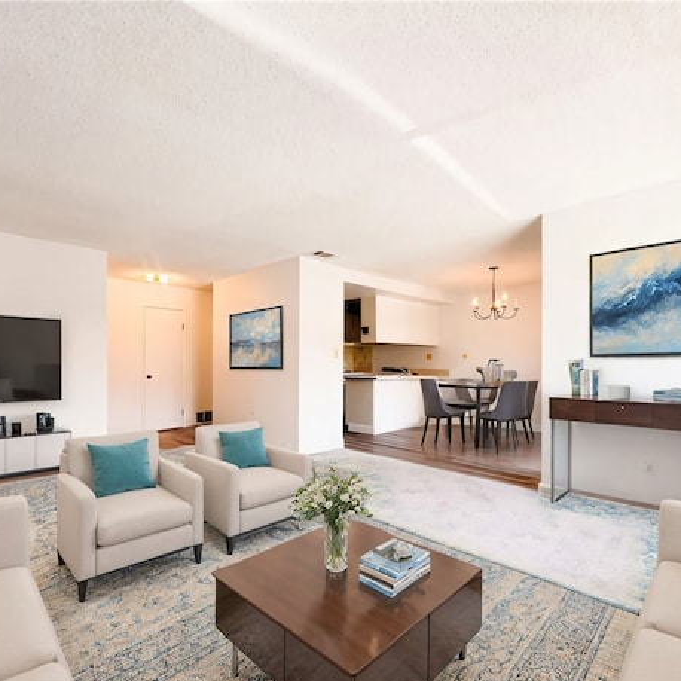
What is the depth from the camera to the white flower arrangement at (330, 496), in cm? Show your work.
Edge pixels: (294, 496), (370, 496)
Real span across the line of sight: about 30.5 cm
Span in pixels = 370 - 294 = 76 px
Focal length: about 430 px
Distance = focal length * real span / span in pixels = 430 * 30.5 / 76 = 172.6 cm
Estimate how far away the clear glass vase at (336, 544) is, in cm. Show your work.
Edge pixels: (337, 521), (336, 574)
Real span across the line of sight: about 21.9 cm
Span in pixels = sqrt((337 - 336)^2 + (574 - 521)^2) = 53 px
Distance = focal length * real span / span in pixels = 430 * 21.9 / 53 = 177.7 cm
